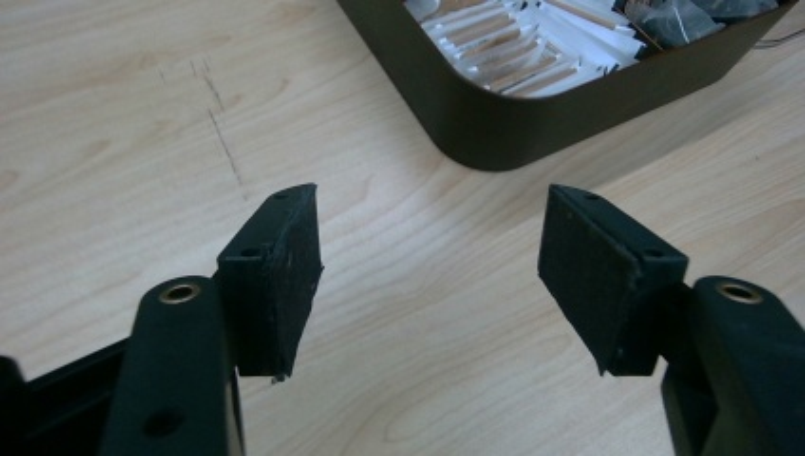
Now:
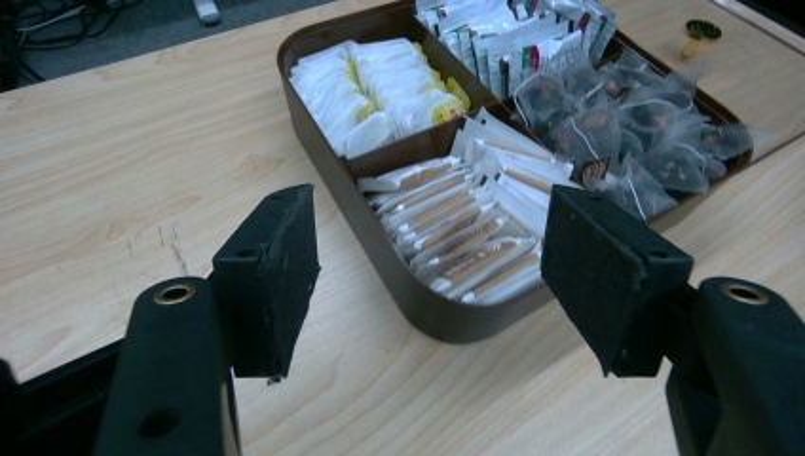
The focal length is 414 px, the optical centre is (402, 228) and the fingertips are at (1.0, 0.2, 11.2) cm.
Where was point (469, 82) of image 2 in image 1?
out of view
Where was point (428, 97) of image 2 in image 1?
out of view
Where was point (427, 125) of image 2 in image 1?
out of view
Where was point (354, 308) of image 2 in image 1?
[384, 137]
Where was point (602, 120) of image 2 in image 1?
out of view
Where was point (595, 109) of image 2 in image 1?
out of view
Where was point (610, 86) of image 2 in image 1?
out of view
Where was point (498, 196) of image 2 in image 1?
[538, 20]
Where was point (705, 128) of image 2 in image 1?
out of view
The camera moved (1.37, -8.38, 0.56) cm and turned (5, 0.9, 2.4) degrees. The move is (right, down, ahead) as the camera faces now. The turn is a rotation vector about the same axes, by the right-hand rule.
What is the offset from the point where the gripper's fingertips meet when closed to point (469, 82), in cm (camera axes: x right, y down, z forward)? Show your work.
In image 1: out of view, so can't triangulate
Depth ≈ 31.0 cm
Right of the camera = (x − centre x) × depth ÷ focal length = (469 − 402) × 31.0 ÷ 414 = 5.0 cm
Down from the camera = (y − centre y) × depth ÷ focal length = (82 − 228) × 31.0 ÷ 414 = -10.9 cm
Offset = (right, down, depth) − fingertips = (5.0, -10.9, 31.0) − (1.0, 0.2, 11.2) = (4.0, -11.1, 19.8) cm
Would closing now pinch that exact spot? no
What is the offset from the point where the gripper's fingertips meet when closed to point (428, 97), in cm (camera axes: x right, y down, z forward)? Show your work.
In image 1: out of view, so can't triangulate
Depth ≈ 31.4 cm
Right of the camera = (x − centre x) × depth ÷ focal length = (428 − 402) × 31.4 ÷ 414 = 2.0 cm
Down from the camera = (y − centre y) × depth ÷ focal length = (97 − 228) × 31.4 ÷ 414 = -9.9 cm
Offset = (right, down, depth) − fingertips = (2.0, -9.9, 31.4) − (1.0, 0.2, 11.2) = (1.0, -10.1, 20.2) cm
Would closing now pinch that exact spot? no
